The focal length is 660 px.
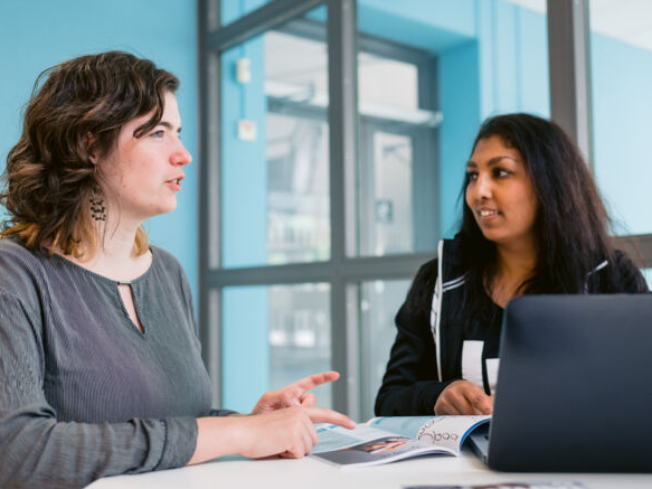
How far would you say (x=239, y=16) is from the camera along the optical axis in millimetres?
3792

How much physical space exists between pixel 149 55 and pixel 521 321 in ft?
10.9

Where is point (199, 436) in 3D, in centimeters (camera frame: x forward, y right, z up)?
(96, -18, -28)

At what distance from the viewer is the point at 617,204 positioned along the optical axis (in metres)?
2.15

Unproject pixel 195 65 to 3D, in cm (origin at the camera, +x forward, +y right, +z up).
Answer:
(386, -76, 104)

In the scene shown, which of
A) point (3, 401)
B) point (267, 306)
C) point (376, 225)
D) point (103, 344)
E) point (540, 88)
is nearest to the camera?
point (3, 401)

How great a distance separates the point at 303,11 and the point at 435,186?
3.60 feet

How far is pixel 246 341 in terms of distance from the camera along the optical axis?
3809 millimetres

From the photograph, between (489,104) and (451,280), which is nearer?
(451,280)

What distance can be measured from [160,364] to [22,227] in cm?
36

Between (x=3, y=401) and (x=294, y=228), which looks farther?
(x=294, y=228)

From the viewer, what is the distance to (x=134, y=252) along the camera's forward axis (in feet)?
4.61

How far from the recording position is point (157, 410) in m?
1.20

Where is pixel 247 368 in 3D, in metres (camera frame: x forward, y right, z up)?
(3.82, -0.45, -0.72)

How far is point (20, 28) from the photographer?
3211 millimetres

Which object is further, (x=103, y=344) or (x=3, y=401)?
(x=103, y=344)

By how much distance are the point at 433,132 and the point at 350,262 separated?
2.75ft

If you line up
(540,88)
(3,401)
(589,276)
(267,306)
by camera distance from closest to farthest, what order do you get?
1. (3,401)
2. (589,276)
3. (540,88)
4. (267,306)

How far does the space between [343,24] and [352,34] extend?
0.22 feet

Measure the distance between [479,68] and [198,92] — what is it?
1626 millimetres

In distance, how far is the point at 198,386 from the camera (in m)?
1.31

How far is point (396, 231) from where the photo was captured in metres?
3.24

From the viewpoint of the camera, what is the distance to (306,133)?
11.6 ft
